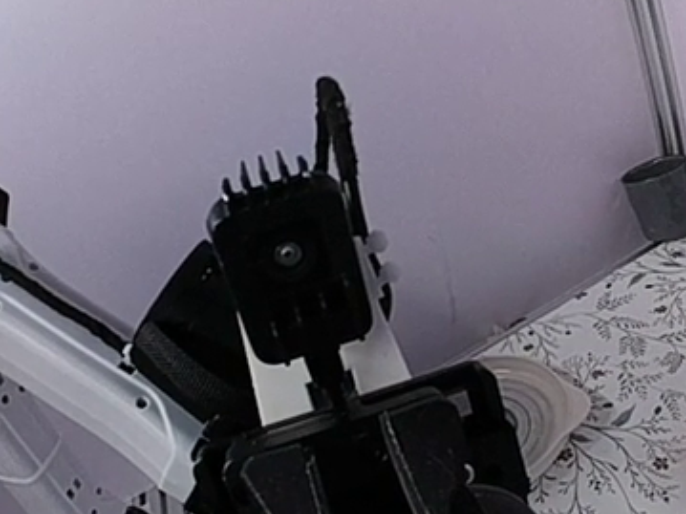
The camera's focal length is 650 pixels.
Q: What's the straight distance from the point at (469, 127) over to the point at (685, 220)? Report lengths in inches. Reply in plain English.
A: I'd say 11.7 inches.
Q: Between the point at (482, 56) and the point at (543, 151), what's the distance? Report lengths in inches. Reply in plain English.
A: About 5.6 inches, straight-line.
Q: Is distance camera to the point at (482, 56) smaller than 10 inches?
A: no
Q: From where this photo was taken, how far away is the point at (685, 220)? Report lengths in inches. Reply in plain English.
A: 28.4 inches.
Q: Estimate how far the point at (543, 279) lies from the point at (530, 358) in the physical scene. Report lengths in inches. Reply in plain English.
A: About 6.3 inches apart.
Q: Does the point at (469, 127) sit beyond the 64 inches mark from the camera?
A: no
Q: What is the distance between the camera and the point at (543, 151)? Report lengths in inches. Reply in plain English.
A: Looks like 29.1 inches.
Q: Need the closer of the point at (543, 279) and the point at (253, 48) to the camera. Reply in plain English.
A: Pretty sure it's the point at (253, 48).
